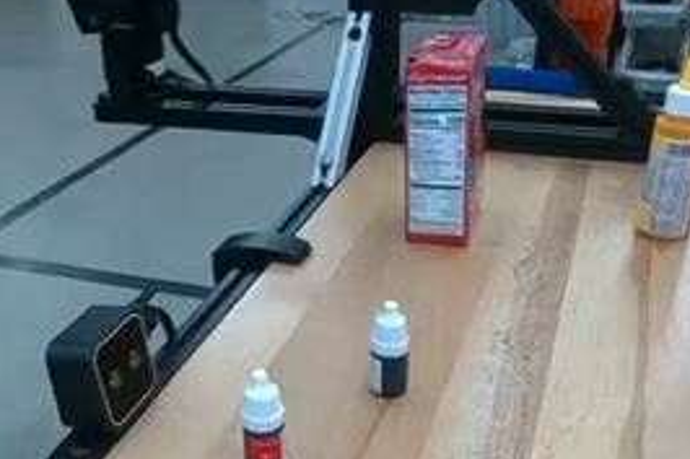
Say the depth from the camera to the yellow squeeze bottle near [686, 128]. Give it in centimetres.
51.2
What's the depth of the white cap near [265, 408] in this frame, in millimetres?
357
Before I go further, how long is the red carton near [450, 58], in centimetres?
12.9
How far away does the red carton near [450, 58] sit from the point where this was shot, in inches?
19.8
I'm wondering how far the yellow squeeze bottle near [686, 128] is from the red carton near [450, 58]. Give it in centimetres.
15.3
